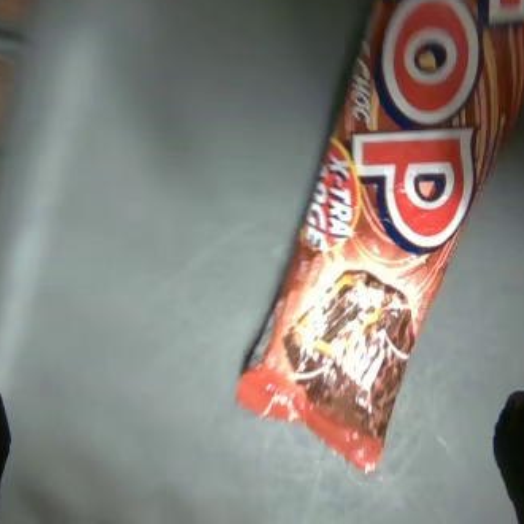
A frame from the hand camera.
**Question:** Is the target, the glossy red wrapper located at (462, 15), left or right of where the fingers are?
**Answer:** Right

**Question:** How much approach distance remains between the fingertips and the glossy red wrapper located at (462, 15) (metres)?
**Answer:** 0.070 metres

